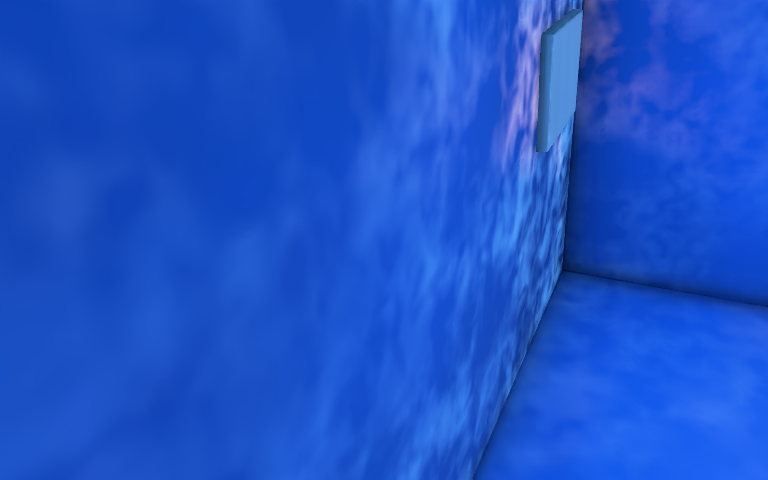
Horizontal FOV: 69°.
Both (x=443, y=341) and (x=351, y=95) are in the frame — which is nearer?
(x=351, y=95)

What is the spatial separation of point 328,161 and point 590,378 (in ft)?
1.511

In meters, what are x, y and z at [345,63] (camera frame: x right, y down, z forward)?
(-0.014, -0.064, 0.204)

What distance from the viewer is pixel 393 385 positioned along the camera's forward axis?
0.292 m

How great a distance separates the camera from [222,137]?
0.156 meters

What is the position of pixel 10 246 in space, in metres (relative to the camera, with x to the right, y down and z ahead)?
(-0.073, 0.001, 0.110)

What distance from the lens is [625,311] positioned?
0.653 meters

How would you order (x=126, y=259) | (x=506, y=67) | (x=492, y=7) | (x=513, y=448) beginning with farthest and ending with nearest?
1. (x=513, y=448)
2. (x=506, y=67)
3. (x=492, y=7)
4. (x=126, y=259)

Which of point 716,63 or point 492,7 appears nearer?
point 492,7

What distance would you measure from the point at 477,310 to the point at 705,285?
15.60 inches

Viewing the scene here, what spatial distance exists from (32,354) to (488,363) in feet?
1.282

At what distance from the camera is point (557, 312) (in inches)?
26.09

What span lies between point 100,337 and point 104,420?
0.071 feet

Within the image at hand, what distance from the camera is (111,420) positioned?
138 millimetres

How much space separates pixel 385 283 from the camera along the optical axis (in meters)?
0.264

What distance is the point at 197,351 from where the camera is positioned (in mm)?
160

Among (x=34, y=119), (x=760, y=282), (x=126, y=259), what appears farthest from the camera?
(x=760, y=282)

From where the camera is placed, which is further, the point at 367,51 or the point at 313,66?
the point at 367,51

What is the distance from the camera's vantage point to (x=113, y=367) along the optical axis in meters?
0.136

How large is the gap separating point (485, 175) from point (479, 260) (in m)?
0.061

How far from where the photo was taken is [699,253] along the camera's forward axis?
2.110 ft

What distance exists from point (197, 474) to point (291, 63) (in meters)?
0.129

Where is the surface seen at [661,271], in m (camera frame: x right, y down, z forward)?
(0.334, 0.038, 0.675)
